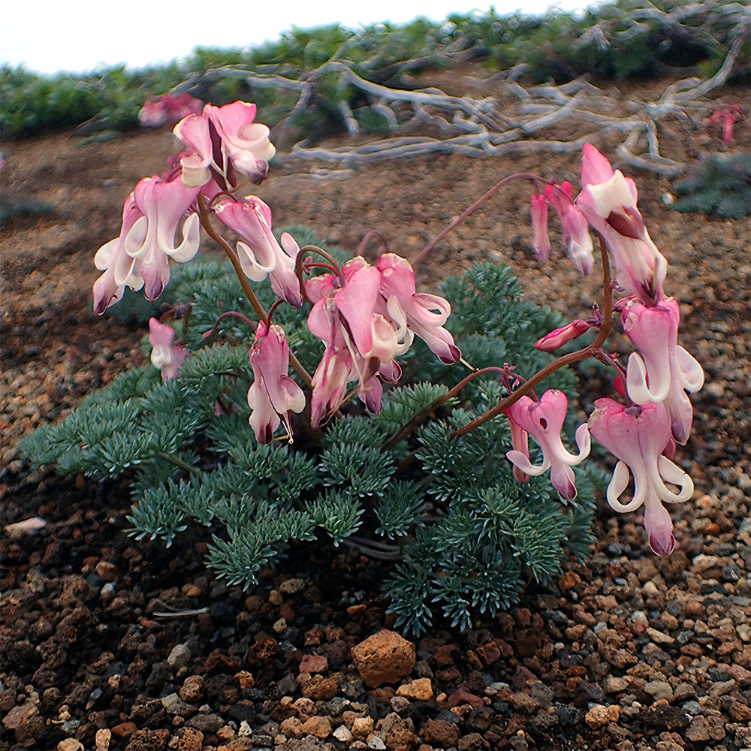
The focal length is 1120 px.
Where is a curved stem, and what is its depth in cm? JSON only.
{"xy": [556, 362], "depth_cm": 16.8}
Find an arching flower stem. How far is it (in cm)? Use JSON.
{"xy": [245, 282], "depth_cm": 18.5}
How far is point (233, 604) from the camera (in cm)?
21.1
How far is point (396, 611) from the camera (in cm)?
20.3
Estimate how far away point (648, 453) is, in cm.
15.8
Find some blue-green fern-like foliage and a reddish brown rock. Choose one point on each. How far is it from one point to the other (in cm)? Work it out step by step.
Blue-green fern-like foliage: pixel (345, 458), depth ≈ 20.7 cm
Reddish brown rock: pixel (384, 659), depth ≈ 19.5 cm
Difference in the image plane ≈ 3.5 cm
Depth difference = 20.7 - 19.5 = 1.2 cm
Straight-line distance = √(difference in the image plane² + depth difference²) = √(3.5² + 1.2²) = 3.7 cm
